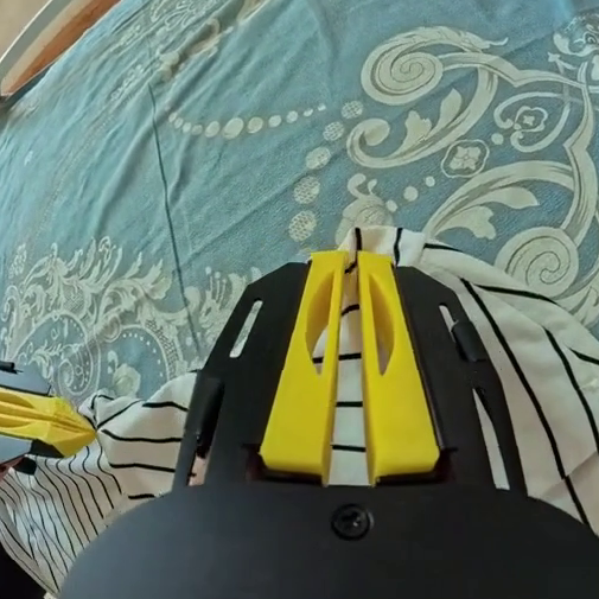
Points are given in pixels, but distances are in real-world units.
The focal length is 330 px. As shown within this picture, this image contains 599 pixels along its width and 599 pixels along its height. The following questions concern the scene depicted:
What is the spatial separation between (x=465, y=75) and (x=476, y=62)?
0.065 ft

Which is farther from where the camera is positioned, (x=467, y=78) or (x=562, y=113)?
(x=467, y=78)

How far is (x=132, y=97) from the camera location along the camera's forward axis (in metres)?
0.383

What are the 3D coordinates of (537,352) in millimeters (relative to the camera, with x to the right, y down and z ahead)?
(148, 37, 172)

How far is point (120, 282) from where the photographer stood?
1.098ft

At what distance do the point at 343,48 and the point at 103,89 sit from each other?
404 millimetres

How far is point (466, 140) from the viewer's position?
8.41 inches

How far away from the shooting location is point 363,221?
240 mm

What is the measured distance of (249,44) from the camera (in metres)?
0.315

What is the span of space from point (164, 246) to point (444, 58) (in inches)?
12.50

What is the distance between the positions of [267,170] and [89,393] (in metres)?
0.311

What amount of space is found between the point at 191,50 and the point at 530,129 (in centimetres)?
41.2

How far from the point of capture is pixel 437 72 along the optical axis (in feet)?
0.746

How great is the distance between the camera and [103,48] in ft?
1.518

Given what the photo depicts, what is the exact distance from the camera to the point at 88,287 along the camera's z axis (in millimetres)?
357

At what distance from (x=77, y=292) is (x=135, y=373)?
0.144 meters

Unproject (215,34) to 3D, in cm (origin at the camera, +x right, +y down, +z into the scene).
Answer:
(-12.3, -33.3, 34.1)

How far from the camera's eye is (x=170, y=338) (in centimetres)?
29.9

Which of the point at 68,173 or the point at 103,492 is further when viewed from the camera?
the point at 68,173

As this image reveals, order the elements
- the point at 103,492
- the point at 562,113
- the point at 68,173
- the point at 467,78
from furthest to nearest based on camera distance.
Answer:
the point at 68,173 → the point at 103,492 → the point at 467,78 → the point at 562,113

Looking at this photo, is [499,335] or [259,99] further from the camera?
[259,99]

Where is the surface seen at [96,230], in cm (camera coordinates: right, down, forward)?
(-25.0, -7.7, 36.5)

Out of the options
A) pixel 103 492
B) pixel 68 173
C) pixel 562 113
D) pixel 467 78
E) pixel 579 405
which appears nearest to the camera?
pixel 579 405
